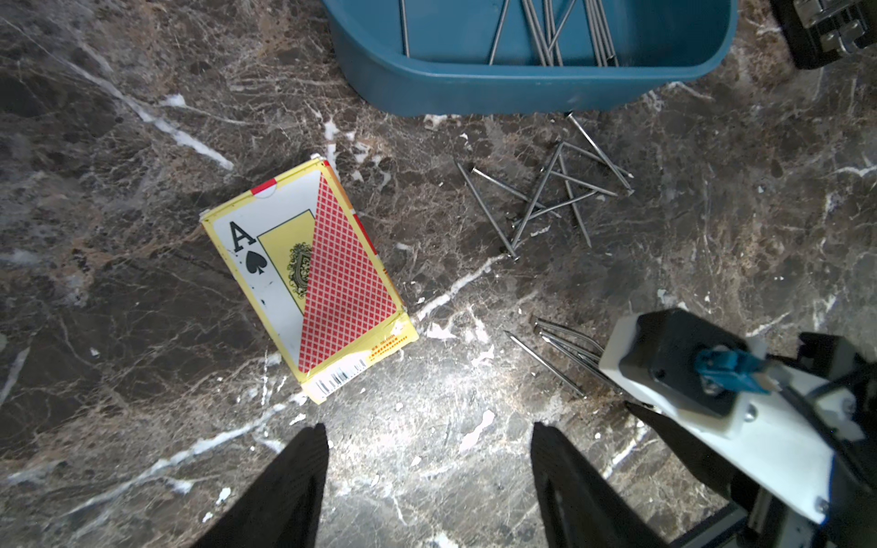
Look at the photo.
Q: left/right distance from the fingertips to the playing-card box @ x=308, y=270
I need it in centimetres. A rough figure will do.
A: Probably 6 centimetres left.
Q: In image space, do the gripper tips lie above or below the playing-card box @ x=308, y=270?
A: The gripper tips appear below the playing-card box @ x=308, y=270 in the frame.
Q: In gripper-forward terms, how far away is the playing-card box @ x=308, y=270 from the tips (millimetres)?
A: Looks like 80 millimetres.
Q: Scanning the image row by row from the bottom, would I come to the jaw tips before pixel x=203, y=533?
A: No.
